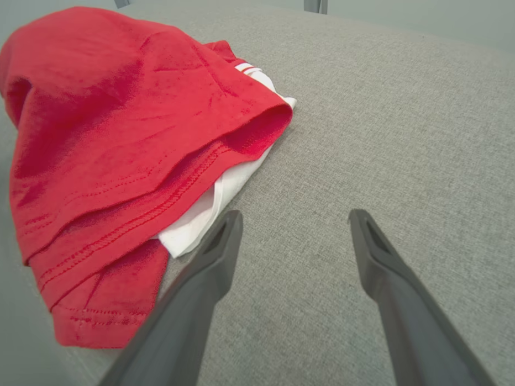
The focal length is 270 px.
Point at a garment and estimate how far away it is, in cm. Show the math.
Location: (140, 115)
Endpoints: (22, 253), (183, 33)
Span in pixels = sqrt((183 - 22)^2 + (253 - 33)^2) = 273 px
Actual span ≈ 17.9 cm
Depth = focal length * actual span / span in pixels = 270 * 17.9 / 273 = 17.7 cm
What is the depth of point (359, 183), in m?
0.170
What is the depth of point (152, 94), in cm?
19.3
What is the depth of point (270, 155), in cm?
19.1
